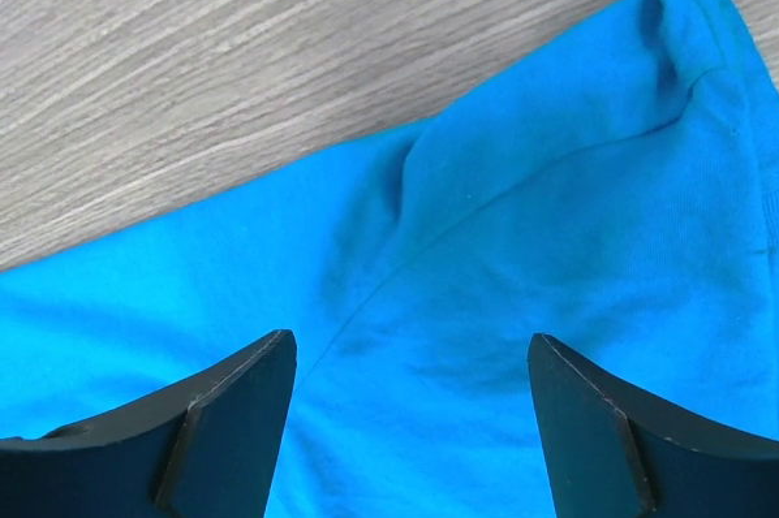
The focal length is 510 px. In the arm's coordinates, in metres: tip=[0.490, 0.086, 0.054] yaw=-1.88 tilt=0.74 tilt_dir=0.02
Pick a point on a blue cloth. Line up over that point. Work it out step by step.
Blue cloth: at (623, 199)
Spot straight below the gripper: (436, 320)
Gap right in the image: about 0.058 m
Gap up in the image: about 0.042 m
Image right, in the arm's axes = (cos(yaw), sin(yaw)) = (cos(-1.88), sin(-1.88)) = (-0.304, -0.953)
Image up, in the arm's axes = (-sin(yaw), cos(yaw)) = (0.953, -0.304)
Move = gap right * image right + gap up * image up = 0.058 * (-0.304, -0.953) + 0.042 * (0.953, -0.304) = (0.022, -0.068) m
New position = tip + move = (0.490, 0.086) + (0.022, -0.068) = (0.512, 0.018) m
Distance to move = sqrt(0.022^2 + (-0.068)^2) = 0.071 m
Lined up to begin with (within 0.02 m)? 0.071 >= 0.02, so no
